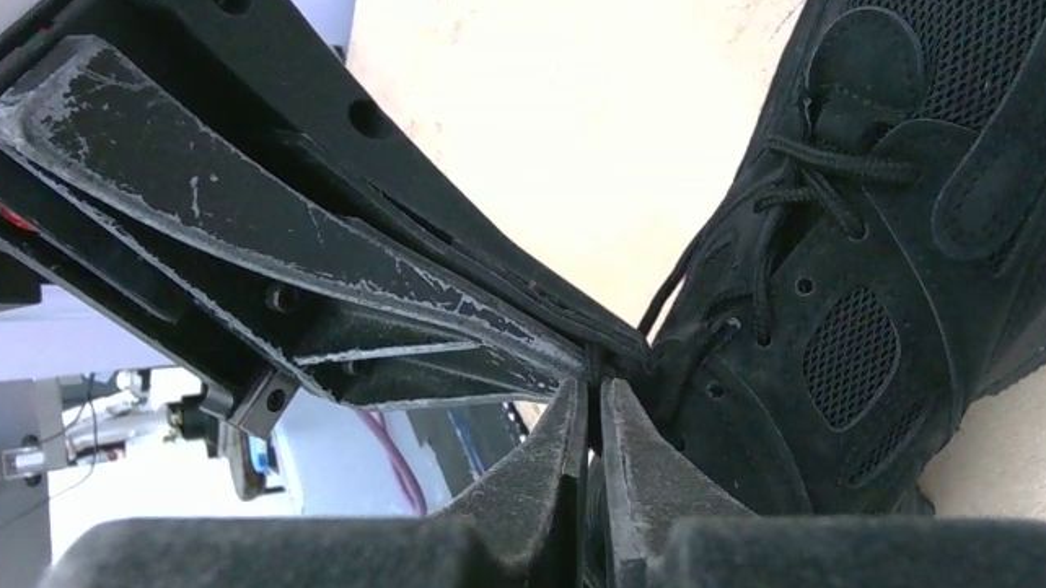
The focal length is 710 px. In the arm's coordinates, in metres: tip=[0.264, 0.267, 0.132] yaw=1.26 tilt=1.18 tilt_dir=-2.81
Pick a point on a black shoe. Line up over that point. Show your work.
Black shoe: at (1002, 111)
Where the gripper would land: (689, 379)
Gap right in the picture ≈ 0.055 m
Gap up in the picture ≈ 0.055 m
Picture right, in the arm's axes = (cos(yaw), sin(yaw)) = (cos(1.26), sin(1.26)) = (0.306, 0.952)
Picture up, in the arm's axes = (-sin(yaw), cos(yaw)) = (-0.952, 0.306)
Move = gap right × picture right + gap up × picture up = 0.055 × (0.306, 0.952) + 0.055 × (-0.952, 0.306) = (-0.036, 0.069) m
New position = tip + move = (0.264, 0.267) + (-0.036, 0.069) = (0.228, 0.336) m
Length of the move = √((-0.036)² + 0.069²) = 0.078 m
Lined up before moving (within 0.02 m)? 0.078 ≥ 0.02, so no
